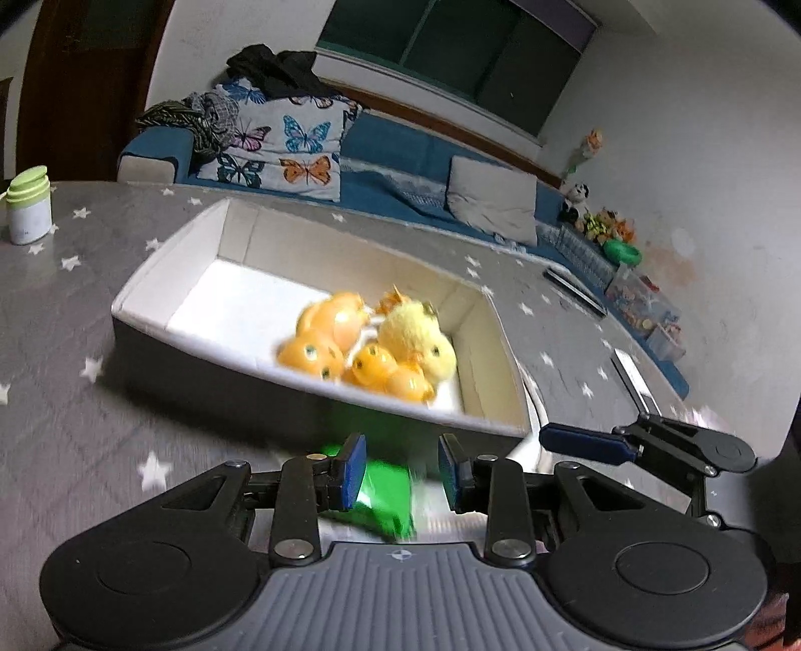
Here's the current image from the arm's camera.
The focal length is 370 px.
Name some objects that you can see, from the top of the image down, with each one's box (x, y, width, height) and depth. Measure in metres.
black cloth: [227, 44, 113, 55], 1.172 m
blue sofa: [120, 112, 569, 286], 1.782 m
beige pillow: [447, 156, 90, 90], 1.939 m
panda plush toy: [558, 184, 31, 39], 2.285 m
white box: [112, 199, 427, 271], 0.273 m
clear plastic container: [605, 264, 75, 73], 1.748 m
yellow chick toy: [296, 292, 73, 62], 0.275 m
clear plastic container: [646, 325, 40, 38], 1.635 m
yellow chick toy: [277, 331, 68, 49], 0.241 m
yellow chick toy: [350, 344, 47, 47], 0.277 m
yellow chick toy: [384, 363, 52, 39], 0.271 m
green block: [322, 446, 92, 94], 0.205 m

